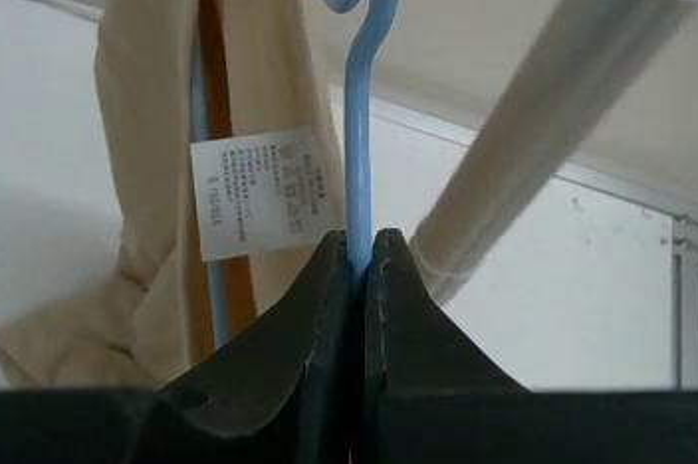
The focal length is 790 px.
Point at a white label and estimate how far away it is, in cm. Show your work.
Position in the image: (260, 185)
Opposite edges: (196, 203), (330, 184)
Size in the image = sqrt((330 - 196)**2 + (203 - 184)**2) = 135 px
True size ~ 3.2 cm
Depth = focal length * true size / size in the image = 790 * 3.2 / 135 = 18.7 cm
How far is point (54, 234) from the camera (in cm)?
64.0
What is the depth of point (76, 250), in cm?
63.9
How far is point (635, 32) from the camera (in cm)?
13.9
